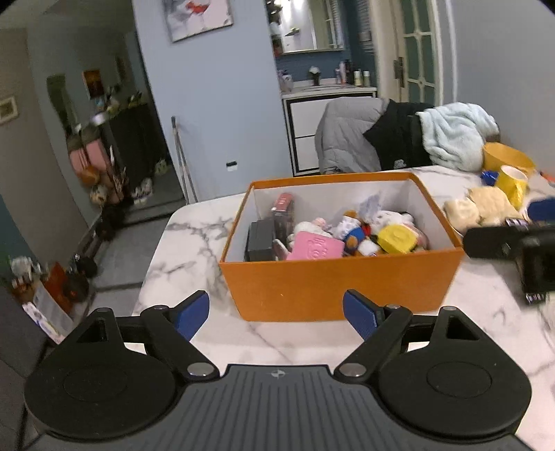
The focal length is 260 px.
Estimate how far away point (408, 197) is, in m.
0.43
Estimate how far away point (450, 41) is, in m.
0.78
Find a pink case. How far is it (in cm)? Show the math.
Location: (311, 246)
Opposite edges: (293, 245), (344, 245)
Span in pixels = 344 - 293 = 51 px
Actual span: about 7.2 cm
Depth = focal length * actual span / span in pixels = 260 * 7.2 / 51 = 36.7 cm
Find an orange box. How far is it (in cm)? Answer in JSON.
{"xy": [301, 290], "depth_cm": 30.1}
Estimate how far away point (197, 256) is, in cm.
49.4
